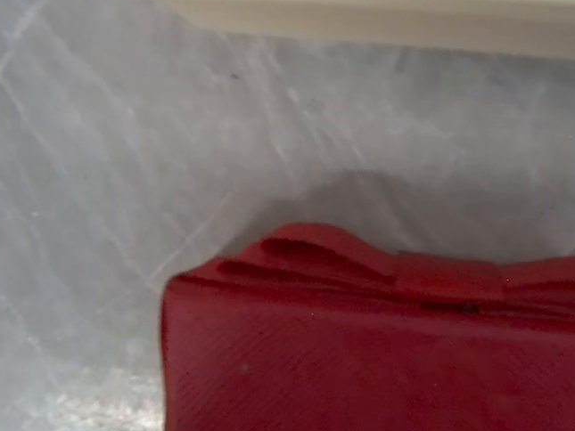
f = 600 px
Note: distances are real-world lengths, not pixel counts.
<question>Tell me the distance between point <132, 12> and point <533, 239>. A rough figure will do.</question>
<answer>My estimate is 3 inches.</answer>
<question>Tell me the distance between point <126, 182> and point <259, 394>. A rough figure will do.</question>
<answer>My estimate is 2 inches.</answer>
<question>depth of point <533, 239>
A rough figure will do.</question>
<answer>It's roughly 4 inches from the lens.</answer>
<question>How far does point <259, 394> lie from the point of view of this shot? A rough figure will do.</question>
<answer>About 3 inches.</answer>
<question>distance from camera to point <132, 12>? A rough figure will do.</question>
<answer>Depth: 4 inches.</answer>
